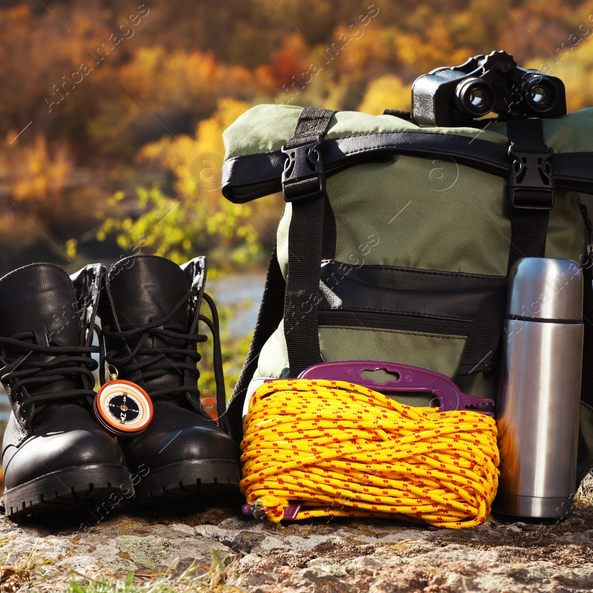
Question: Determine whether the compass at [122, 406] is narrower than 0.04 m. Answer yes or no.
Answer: no

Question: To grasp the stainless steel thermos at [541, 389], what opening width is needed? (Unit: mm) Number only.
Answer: 74

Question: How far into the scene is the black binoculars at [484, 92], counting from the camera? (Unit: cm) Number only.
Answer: 116.6

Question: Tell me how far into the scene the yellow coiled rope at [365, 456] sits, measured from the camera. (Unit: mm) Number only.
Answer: 1018

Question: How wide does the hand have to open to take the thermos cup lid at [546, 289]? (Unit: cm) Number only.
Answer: 7.0

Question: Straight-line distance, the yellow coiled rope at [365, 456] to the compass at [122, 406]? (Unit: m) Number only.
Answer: 0.243

